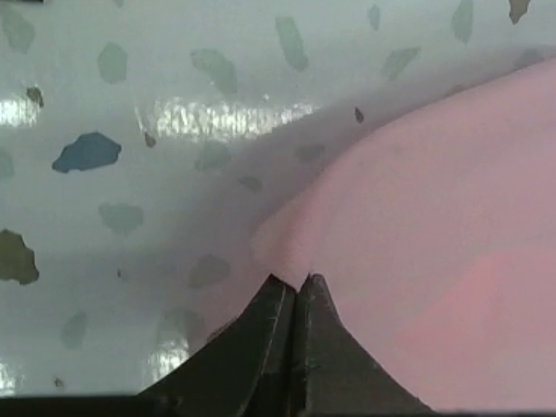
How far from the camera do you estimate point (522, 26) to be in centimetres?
22.3

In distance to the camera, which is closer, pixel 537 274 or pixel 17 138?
pixel 17 138

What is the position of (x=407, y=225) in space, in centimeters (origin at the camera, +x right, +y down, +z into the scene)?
(4.4, 0.6, 19.6)

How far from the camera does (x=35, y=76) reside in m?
0.177

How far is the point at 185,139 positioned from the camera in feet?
0.627

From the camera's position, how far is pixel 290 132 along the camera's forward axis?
201mm

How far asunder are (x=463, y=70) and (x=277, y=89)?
74mm

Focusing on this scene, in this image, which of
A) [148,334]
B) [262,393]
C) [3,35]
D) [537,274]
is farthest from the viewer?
[537,274]

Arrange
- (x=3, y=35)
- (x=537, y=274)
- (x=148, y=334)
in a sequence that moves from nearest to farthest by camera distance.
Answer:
(x=3, y=35) → (x=148, y=334) → (x=537, y=274)

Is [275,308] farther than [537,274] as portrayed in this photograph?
No

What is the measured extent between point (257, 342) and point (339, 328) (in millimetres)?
15

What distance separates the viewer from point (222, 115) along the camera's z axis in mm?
194

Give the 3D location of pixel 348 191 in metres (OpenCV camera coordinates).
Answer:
(0.022, -0.006, 0.185)

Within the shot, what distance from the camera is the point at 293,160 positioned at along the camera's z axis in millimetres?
202

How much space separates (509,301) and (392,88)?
94 mm

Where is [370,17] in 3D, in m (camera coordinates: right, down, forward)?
(0.033, -0.068, 0.205)

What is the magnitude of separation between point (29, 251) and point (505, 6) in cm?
19.0

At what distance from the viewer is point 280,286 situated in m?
0.128

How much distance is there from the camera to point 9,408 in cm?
3.5

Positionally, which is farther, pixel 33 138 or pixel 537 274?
pixel 537 274

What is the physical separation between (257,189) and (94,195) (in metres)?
0.051

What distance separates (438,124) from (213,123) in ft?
0.244

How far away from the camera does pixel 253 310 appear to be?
0.114 metres
